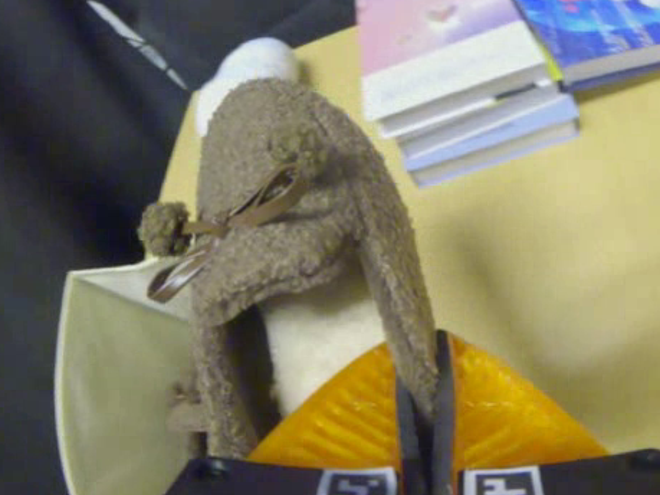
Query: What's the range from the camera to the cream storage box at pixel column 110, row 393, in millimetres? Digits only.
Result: 372
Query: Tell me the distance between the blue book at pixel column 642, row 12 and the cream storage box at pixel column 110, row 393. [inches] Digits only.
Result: 25.5
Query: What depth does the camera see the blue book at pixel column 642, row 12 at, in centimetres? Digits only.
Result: 32.9
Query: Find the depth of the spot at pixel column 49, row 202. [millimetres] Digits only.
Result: 621
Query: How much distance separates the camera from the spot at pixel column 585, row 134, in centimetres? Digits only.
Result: 37.9
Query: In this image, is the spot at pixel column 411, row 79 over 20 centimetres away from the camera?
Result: yes
